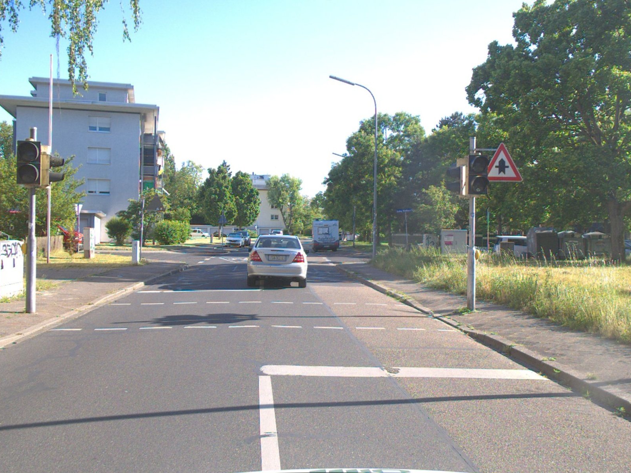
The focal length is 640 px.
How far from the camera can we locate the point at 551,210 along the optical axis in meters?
30.1

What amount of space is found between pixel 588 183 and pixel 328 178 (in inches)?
1162

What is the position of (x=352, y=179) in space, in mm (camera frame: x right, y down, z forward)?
(3336, -4839, 57158)

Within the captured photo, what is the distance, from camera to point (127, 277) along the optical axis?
2098cm

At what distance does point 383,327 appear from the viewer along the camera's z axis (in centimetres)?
1072

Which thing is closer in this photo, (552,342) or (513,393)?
(513,393)

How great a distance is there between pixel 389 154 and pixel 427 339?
44.1 metres

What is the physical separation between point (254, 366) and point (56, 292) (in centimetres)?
994

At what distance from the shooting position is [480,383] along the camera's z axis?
22.5 ft

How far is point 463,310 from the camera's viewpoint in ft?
42.1

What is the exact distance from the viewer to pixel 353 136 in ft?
178

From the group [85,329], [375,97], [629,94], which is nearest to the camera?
[85,329]

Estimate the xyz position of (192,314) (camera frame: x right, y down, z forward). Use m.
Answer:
(-2.33, 1.40, 12.08)

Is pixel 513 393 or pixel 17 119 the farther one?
pixel 17 119

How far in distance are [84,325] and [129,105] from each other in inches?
1993

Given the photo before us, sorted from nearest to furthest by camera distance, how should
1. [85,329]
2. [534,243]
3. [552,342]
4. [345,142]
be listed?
[552,342], [85,329], [534,243], [345,142]

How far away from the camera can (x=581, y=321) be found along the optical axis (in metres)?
10.2

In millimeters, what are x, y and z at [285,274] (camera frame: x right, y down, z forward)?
(-798, 951, 16794)

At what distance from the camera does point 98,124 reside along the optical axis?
2324 inches

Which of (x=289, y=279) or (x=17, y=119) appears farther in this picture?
(x=17, y=119)

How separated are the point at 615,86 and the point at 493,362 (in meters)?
21.6

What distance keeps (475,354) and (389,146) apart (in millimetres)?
48085

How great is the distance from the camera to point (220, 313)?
1210 cm
